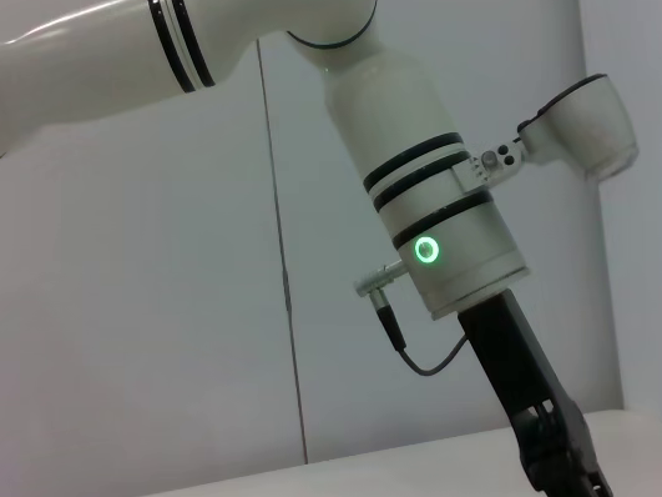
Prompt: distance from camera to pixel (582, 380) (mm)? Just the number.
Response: 898

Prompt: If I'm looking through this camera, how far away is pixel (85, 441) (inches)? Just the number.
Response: 31.2

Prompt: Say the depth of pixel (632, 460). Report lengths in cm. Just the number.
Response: 71.8

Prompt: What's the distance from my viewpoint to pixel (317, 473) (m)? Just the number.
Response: 0.795

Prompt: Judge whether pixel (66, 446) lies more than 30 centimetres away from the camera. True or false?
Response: True.

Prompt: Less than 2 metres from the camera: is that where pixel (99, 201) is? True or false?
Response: True.

